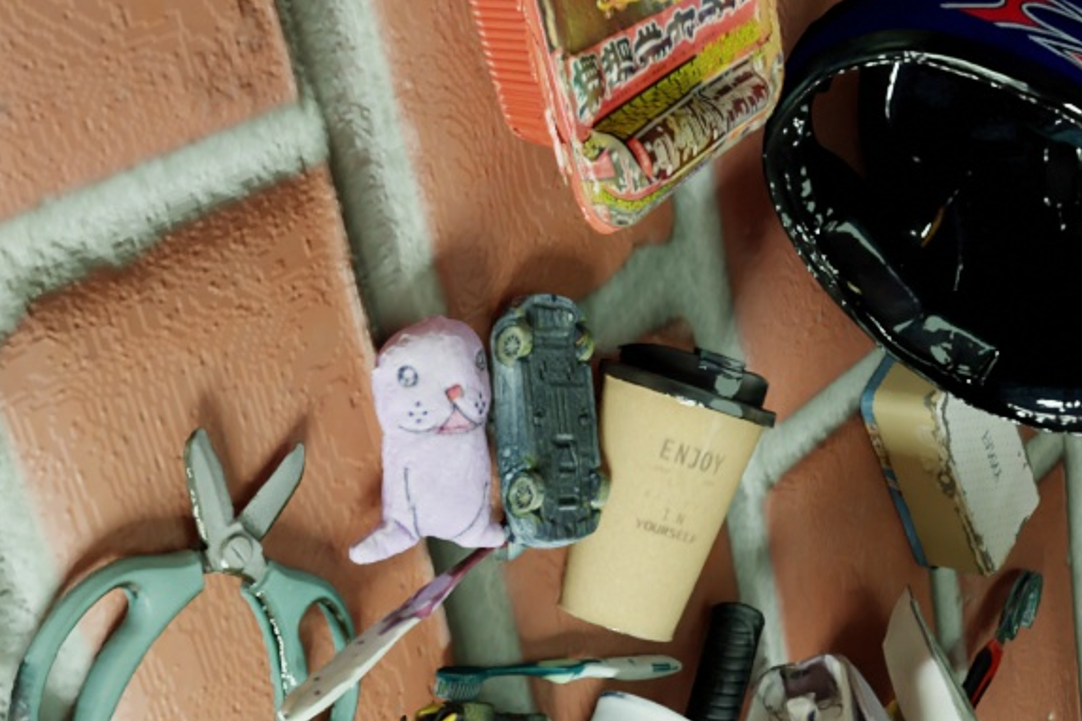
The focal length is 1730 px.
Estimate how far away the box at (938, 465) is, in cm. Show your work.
Edges: (887, 355), (971, 574)
Real span across the view ~ 15.4 cm
Apparent span = sqrt((971 - 887)**2 + (574 - 355)**2) = 235 px
Distance from the camera = focal length * real span / apparent span = 1730 * 15.4 / 235 = 113.4 cm
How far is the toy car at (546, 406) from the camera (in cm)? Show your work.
Edges: (536, 293), (555, 548)
Real span across the view ~ 12.1 cm
Apparent span = sqrt((555 - 536)**2 + (548 - 293)**2) = 256 px
Distance from the camera = focal length * real span / apparent span = 1730 * 12.1 / 256 = 81.8 cm
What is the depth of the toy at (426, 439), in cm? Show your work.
Edges: (441, 316), (463, 548)
Real span across the view ~ 10.2 cm
Apparent span = sqrt((463 - 441)**2 + (548 - 316)**2) = 233 px
Distance from the camera = focal length * real span / apparent span = 1730 * 10.2 / 233 = 75.7 cm
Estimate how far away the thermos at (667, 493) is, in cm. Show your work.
Edges: (697, 348), (643, 641)
Real span across the view ~ 14.8 cm
Apparent span = sqrt((697 - 643)**2 + (641 - 348)**2) = 298 px
Distance from the camera = focal length * real span / apparent span = 1730 * 14.8 / 298 = 85.9 cm
